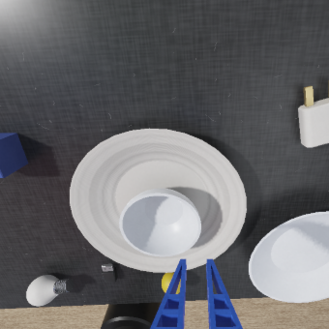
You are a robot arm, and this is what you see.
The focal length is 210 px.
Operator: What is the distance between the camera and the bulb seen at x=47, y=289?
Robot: Roughly 30.1 centimetres from the viewpoint.
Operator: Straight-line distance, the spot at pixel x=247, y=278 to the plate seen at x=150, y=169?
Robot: Best guess: 21.8 centimetres.
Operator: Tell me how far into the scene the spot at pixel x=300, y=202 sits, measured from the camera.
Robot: About 23.1 centimetres from the camera.
